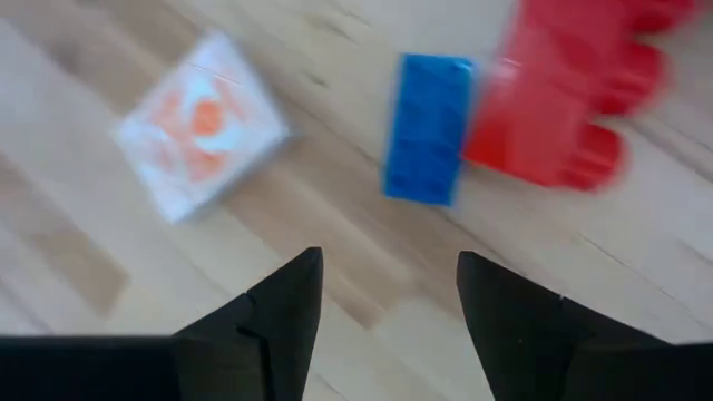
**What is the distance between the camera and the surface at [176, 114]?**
approximately 20 cm

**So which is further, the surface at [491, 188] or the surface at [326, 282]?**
the surface at [326, 282]

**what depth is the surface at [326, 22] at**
approximately 19 cm

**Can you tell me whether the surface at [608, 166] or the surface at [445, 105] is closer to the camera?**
the surface at [608, 166]

